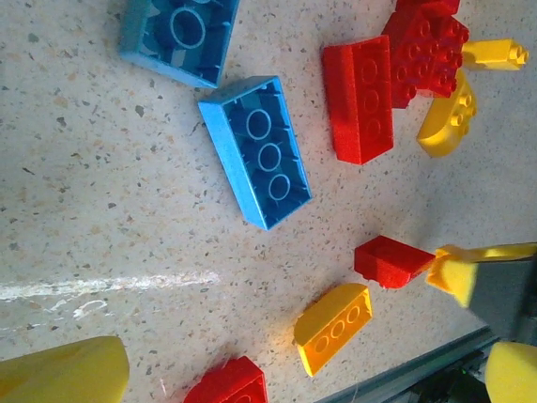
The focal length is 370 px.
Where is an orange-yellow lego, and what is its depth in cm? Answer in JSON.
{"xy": [333, 327], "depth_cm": 24.2}
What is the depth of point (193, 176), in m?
0.168
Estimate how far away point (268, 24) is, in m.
0.171
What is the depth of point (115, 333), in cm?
16.5
